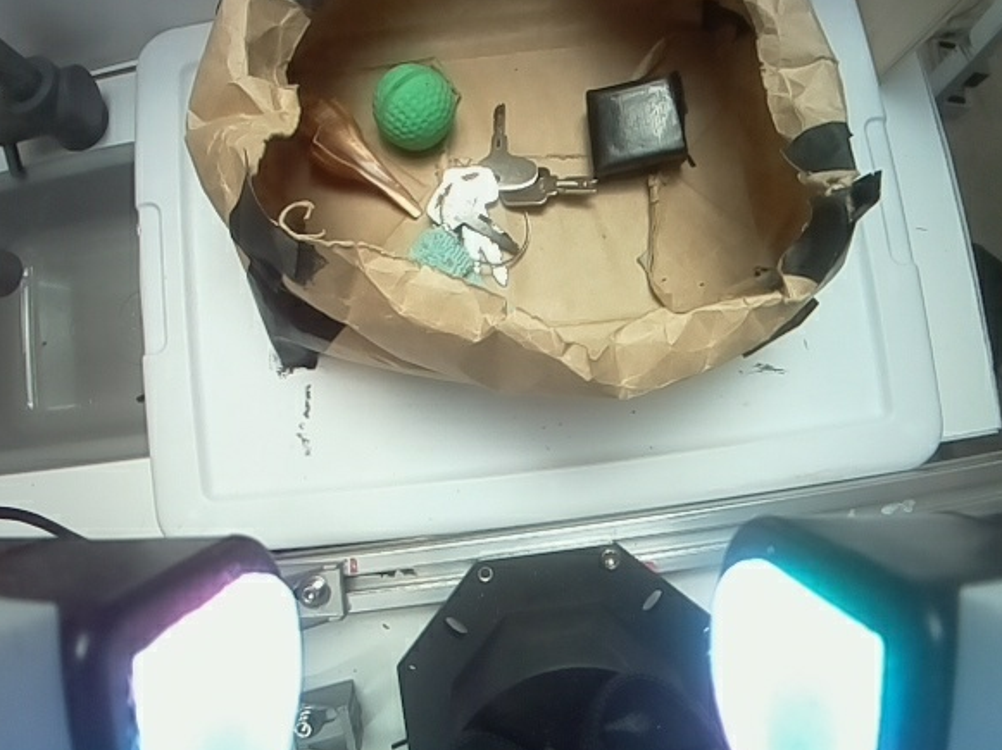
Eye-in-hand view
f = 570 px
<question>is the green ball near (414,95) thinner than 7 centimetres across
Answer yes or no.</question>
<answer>yes</answer>
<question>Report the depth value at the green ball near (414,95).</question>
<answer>27.2 centimetres</answer>
